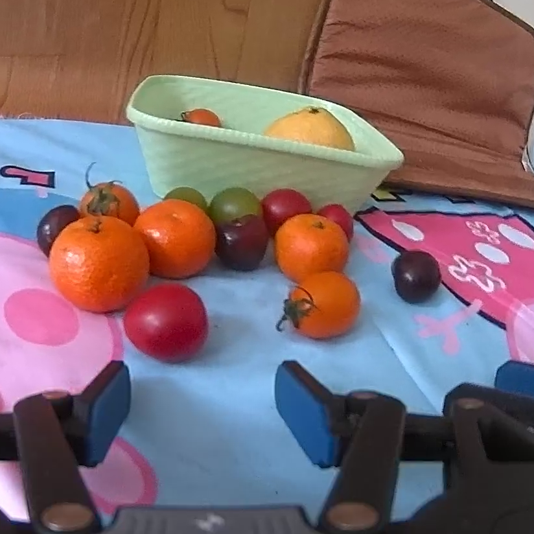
Is the 13 mm opening of the gripper too small for the red tomato at pixel 166,321?
Yes.

Considering the location of the pale green basket at pixel 250,168, what displacement along the camera's left/right, up/down and forward/back would the red tomato at pixel 166,321 need to reach it?
39 mm to the right, 74 mm up, 103 mm forward.

Which way must the largest move to reach the pale green basket at pixel 250,168, left or right?
Right.

If the gripper picked up the largest, would it bring it closer to the camera or farther from the camera to place it at the pale green basket at pixel 250,168?
Farther.

In image coordinates, must the pale green basket at pixel 250,168 move up or down to reach the largest?
Down.

